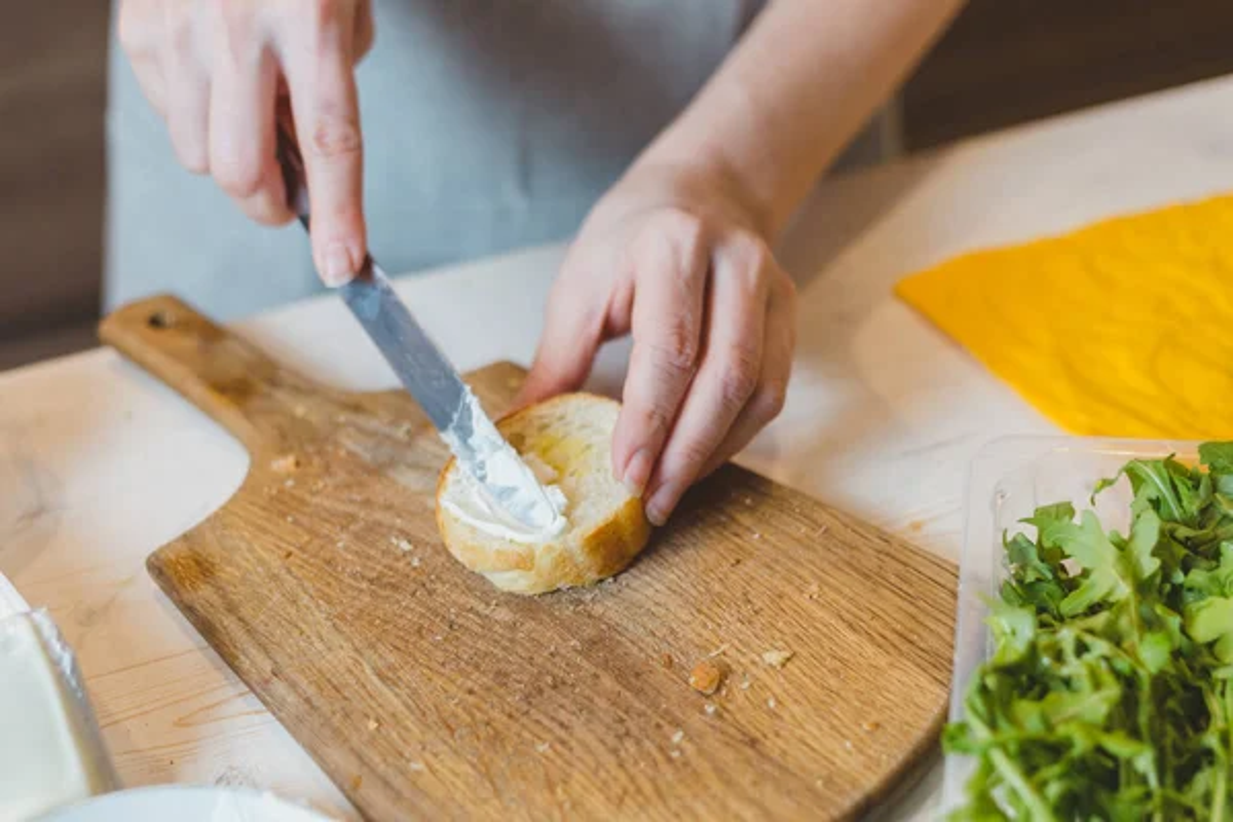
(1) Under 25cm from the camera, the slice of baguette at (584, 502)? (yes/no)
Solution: No.
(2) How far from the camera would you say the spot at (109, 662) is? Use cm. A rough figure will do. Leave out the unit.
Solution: 59
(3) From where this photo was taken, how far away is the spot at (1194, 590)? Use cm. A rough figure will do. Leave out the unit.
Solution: 53
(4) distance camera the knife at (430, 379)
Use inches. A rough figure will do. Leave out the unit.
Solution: 25
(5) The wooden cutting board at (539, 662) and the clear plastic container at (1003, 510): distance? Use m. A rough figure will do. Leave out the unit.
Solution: 0.15
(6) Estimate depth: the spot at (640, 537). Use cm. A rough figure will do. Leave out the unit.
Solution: 60
